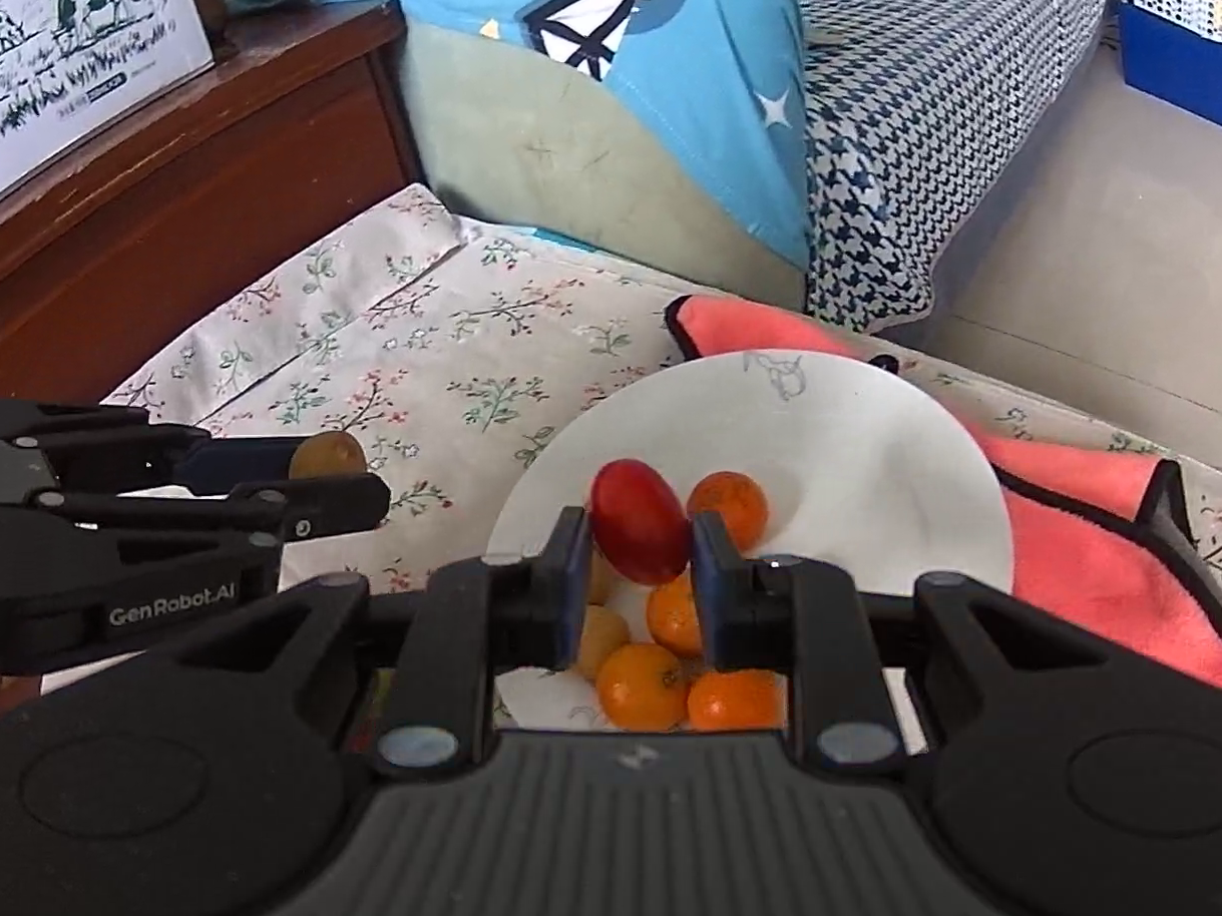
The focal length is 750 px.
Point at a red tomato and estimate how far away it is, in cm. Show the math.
Pixel: (638, 520)
Edge pixels: (609, 463), (665, 581)
Size in the image = √((665 - 609)² + (581 - 463)²) = 131 px
Physical size ≈ 2.6 cm
Depth = focal length × physical size / size in the image = 750 × 2.6 / 131 = 14.9 cm
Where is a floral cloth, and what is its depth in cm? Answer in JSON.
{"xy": [432, 335], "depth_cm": 45.1}
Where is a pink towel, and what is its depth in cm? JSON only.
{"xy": [1095, 561], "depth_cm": 21.4}
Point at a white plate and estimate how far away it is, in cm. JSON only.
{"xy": [877, 484], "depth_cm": 28.3}
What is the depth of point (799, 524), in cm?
28.3
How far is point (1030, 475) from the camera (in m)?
0.256
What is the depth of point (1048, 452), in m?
0.266
